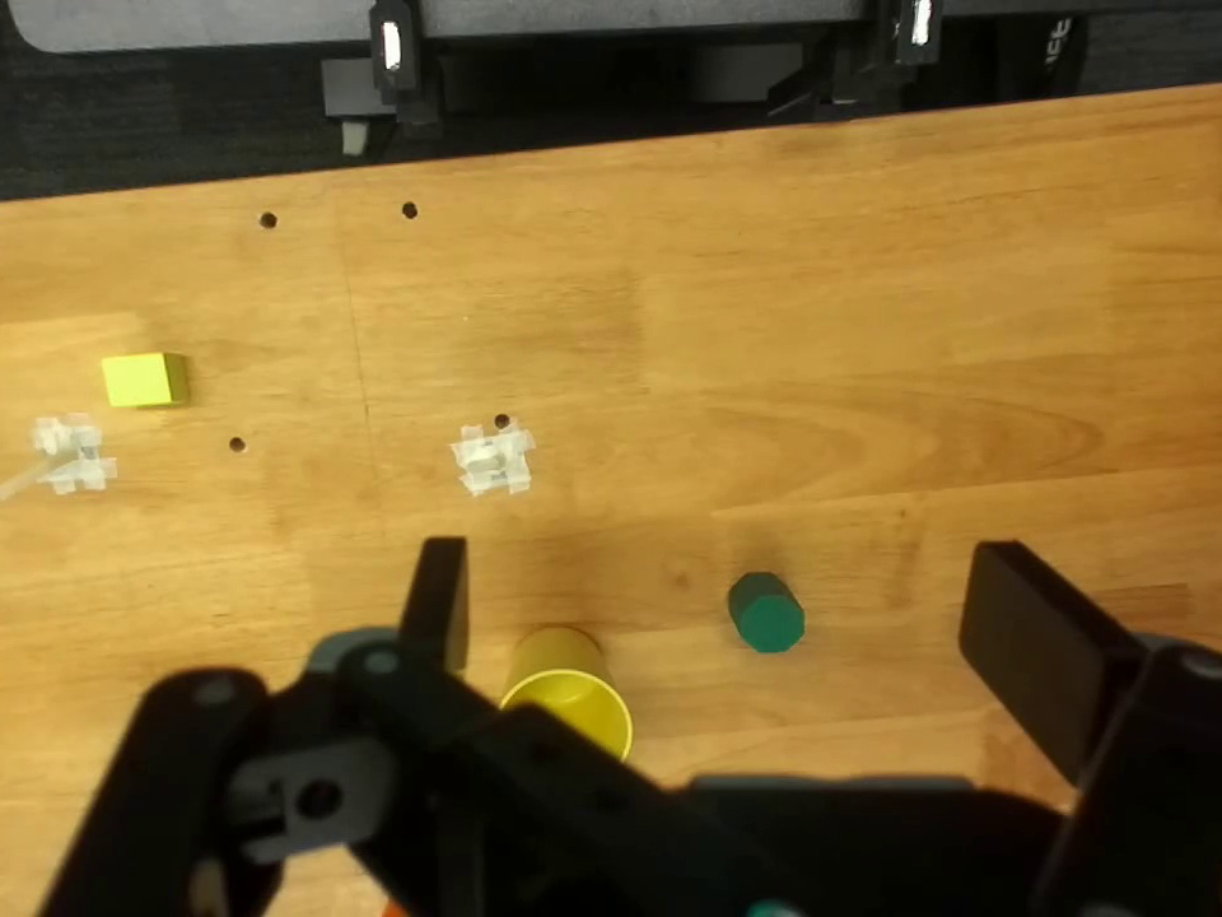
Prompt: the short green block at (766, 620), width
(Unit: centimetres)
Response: Around 4.0 cm

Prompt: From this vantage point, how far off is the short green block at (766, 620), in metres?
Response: Around 0.549 m

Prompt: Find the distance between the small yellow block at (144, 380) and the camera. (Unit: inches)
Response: Around 20.5 in

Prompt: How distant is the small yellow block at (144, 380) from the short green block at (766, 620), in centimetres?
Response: Around 38.1 cm

